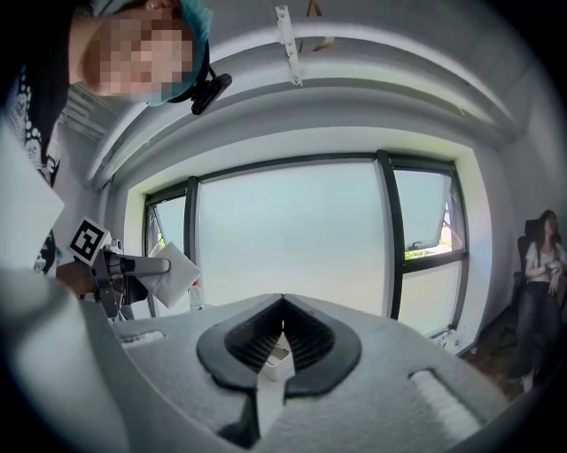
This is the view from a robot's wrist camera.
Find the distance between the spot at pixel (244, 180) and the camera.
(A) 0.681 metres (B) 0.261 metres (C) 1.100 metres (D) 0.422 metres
(C)
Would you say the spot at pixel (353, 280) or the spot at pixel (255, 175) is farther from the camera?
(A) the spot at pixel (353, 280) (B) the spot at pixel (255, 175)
(B)
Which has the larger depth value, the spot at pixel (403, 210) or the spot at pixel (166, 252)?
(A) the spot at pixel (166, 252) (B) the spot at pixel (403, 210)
(B)
